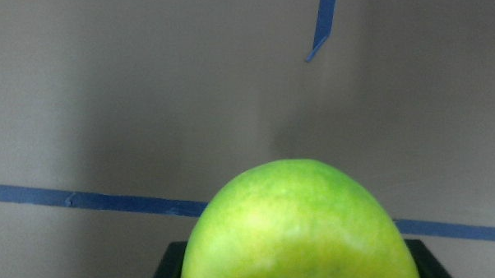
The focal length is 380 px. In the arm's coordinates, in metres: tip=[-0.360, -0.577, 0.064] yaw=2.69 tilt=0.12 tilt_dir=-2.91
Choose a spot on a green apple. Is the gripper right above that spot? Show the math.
Green apple: at (293, 237)
Spot straight below the gripper: (272, 202)
Error right in the picture ≈ -0.007 m, ignoring height (the point only appears right of the landing spot because of the viewpoint)
Error up in the picture ≈ 0.021 m, ignoring height (the point only appears below the landing spot because of the viewpoint)
Picture right, in the arm's axes = (cos(yaw), sin(yaw)) = (cos(2.69), sin(2.69)) = (-0.900, 0.436)
Picture up, in the arm's axes = (-sin(yaw), cos(yaw)) = (-0.436, -0.900)
Move = error right × picture right + error up × picture up = -0.007 × (-0.900, 0.436) + 0.021 × (-0.436, -0.900) = (-0.003, -0.022) m
Goal = tip + move = (-0.360, -0.577) + (-0.003, -0.022) = (-0.363, -0.599) m
Distance to move = √((-0.003)² + (-0.022)²) = 0.022 m
Lined up (within 0.02 m)? 0.022 ≥ 0.02, so no
